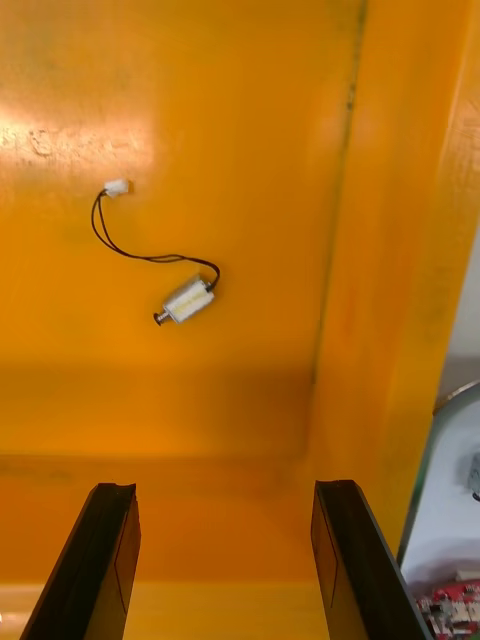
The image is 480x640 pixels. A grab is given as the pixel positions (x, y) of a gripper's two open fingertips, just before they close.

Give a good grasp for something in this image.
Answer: [[68, 138], [148, 245]]

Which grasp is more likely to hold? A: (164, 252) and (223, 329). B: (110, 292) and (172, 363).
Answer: A

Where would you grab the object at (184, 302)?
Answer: [[160, 270], [207, 328]]

